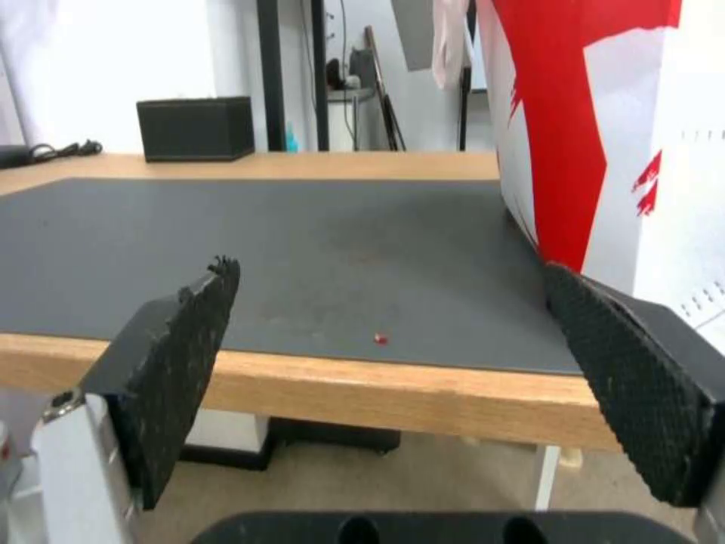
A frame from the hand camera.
### I'm trying to tell which is farther from the camera, the dark grey mat at column 265, row 249 or the spot at column 478, row 338.
dark grey mat at column 265, row 249

### Any idea how far the dark grey mat at column 265, row 249 is from the black tissue box at column 195, row 128 in inches? Digits only.
19.6

### What's the depth of the black tissue box at column 195, row 128 in this frame in inches? Digits only.
29.8

### distance from the takeout bag at column 604, row 128 to the spot at column 230, row 387 in inches? Digits only.
9.8

### Which sits closer to the camera, the takeout bag at column 604, row 128 or the spot at column 432, row 407, in this frame?
takeout bag at column 604, row 128

